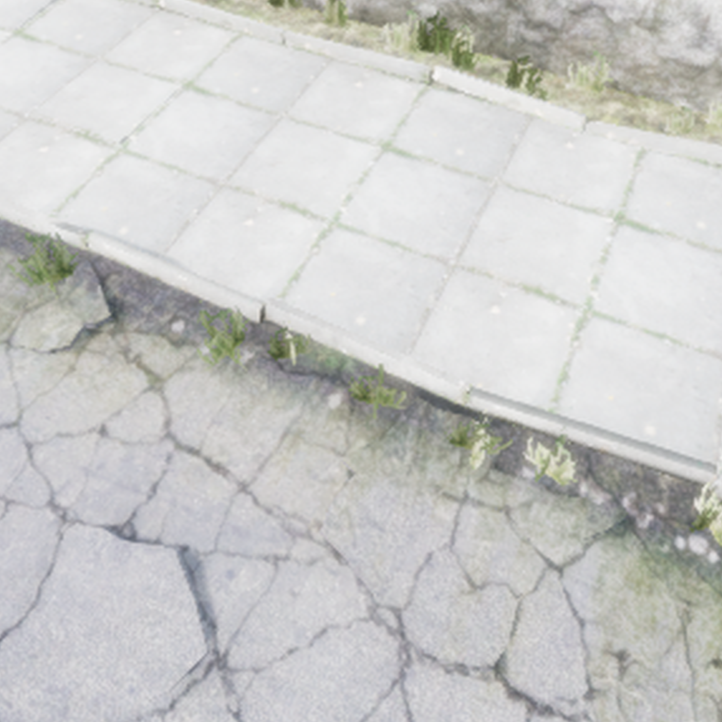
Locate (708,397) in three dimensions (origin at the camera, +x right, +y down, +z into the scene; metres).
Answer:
(2.25, 0.20, 5.33)

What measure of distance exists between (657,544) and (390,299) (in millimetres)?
2299

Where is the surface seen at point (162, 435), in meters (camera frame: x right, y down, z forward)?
(-1.23, 0.42, 5.11)

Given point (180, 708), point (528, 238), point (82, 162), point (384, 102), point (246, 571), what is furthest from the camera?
point (384, 102)

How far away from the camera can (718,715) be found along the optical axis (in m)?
4.28

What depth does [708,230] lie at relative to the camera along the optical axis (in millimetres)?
6189

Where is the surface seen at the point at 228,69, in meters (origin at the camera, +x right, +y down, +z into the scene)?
(-1.26, -2.79, 7.32)

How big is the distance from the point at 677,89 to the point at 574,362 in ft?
10.5

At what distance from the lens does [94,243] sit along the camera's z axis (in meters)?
5.87

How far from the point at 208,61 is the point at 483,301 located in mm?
3741

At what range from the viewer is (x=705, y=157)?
6.58 meters

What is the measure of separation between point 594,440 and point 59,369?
3.44 m

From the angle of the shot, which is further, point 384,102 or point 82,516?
point 384,102

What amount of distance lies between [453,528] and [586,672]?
0.97 meters

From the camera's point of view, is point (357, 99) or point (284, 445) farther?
point (357, 99)

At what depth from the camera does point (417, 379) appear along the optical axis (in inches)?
209

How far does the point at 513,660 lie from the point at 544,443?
1.31 meters

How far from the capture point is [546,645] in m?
4.41

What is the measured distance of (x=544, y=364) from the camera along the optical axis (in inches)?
215

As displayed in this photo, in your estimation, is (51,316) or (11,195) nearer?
(51,316)

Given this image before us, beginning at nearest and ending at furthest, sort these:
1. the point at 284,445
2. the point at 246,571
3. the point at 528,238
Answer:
the point at 246,571
the point at 284,445
the point at 528,238

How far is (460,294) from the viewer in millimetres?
5790

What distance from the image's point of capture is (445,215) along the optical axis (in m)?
6.24
